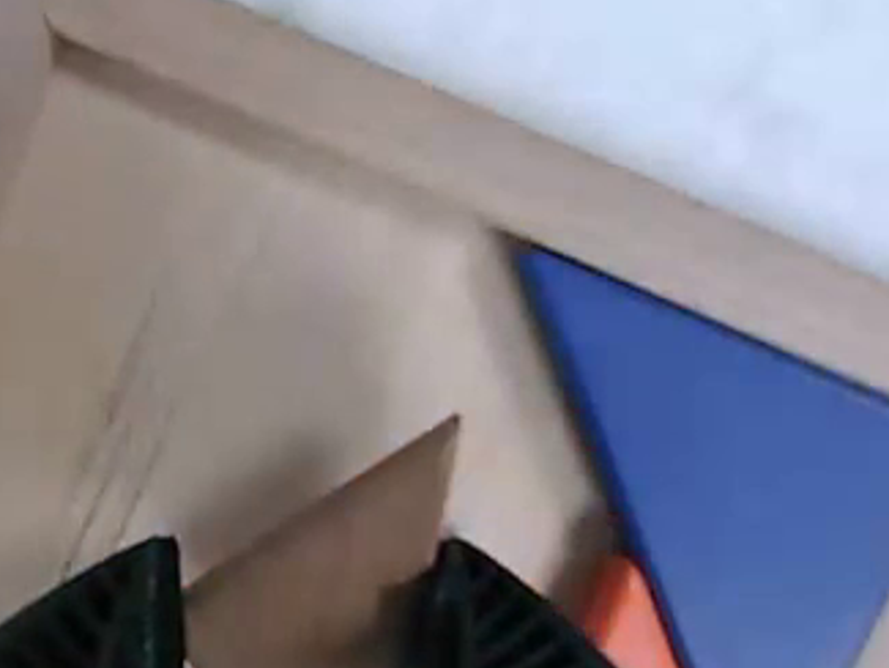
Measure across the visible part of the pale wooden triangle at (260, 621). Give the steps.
True size ≈ 2.2 cm
Edges: (186, 605), (394, 651)
Size in pixels = √((394 - 186)² + (651 - 605)²) = 213 px
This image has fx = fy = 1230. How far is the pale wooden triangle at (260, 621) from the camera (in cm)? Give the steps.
Depth = focal length × true size / size in pixels = 1230 × 2.2 / 213 = 12.7 cm
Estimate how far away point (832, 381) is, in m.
0.127
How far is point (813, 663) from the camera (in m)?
0.131
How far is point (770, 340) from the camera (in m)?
0.128
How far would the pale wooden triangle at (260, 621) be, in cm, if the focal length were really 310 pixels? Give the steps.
Depth = focal length × true size / size in pixels = 310 × 2.2 / 213 = 3.2 cm
